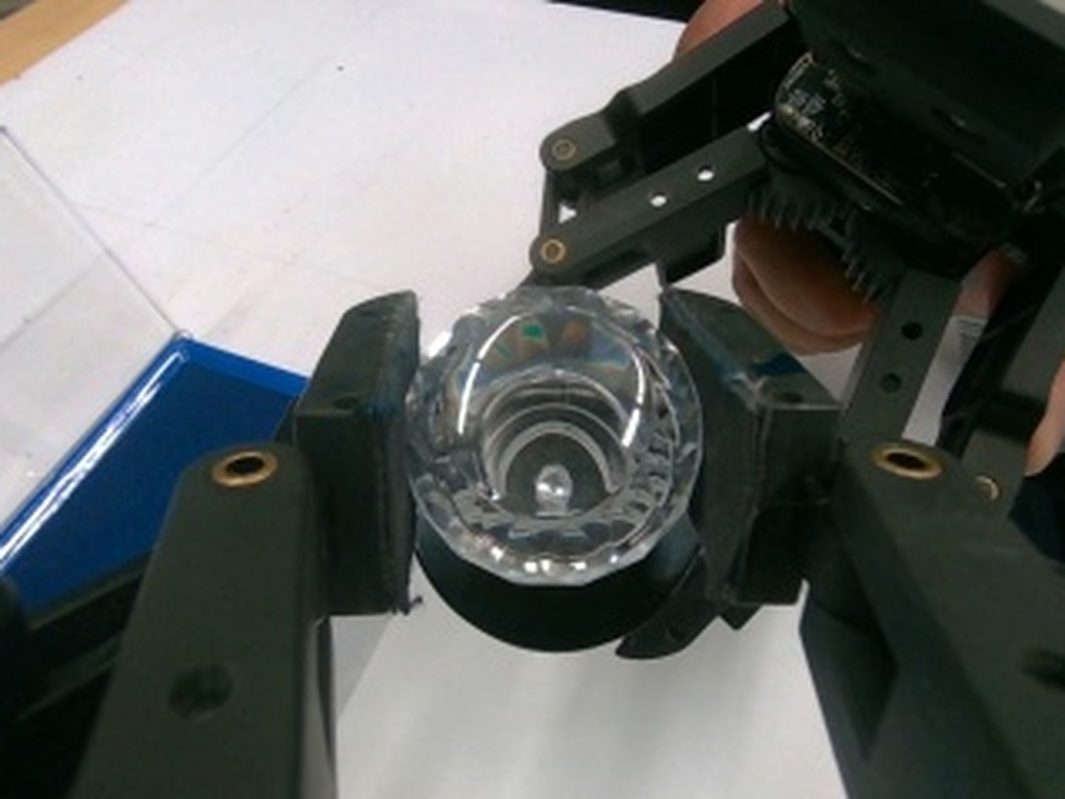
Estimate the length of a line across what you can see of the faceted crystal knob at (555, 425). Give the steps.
Real size ≈ 3.9 cm
Edge pixels: (555, 287), (555, 587)
Apparent size = 587 − 287 = 300 px
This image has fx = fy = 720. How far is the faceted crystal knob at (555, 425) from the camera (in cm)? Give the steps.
Depth = focal length × real size ÷ apparent size = 720 × 3.9 ÷ 300 = 9.4 cm
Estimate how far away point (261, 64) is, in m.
0.41
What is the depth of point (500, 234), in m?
0.32
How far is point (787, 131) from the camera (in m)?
0.14
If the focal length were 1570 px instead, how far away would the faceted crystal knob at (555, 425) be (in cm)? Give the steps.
Depth = focal length × real size ÷ apparent size = 1570 × 3.9 ÷ 300 = 20.4 cm
